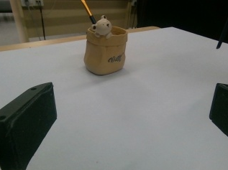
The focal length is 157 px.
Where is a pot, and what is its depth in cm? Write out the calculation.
Pixel: (105, 50)
Opposite edges: (103, 74), (108, 20)
Size in pixels = √((108 − 103)² + (74 − 20)²) = 54 px
Real size ≈ 9.7 cm
Depth = focal length × real size ÷ size in pixels = 157 × 9.7 ÷ 54 = 28.2 cm
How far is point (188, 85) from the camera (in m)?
0.30
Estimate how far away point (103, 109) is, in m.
0.23
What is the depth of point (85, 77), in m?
0.30
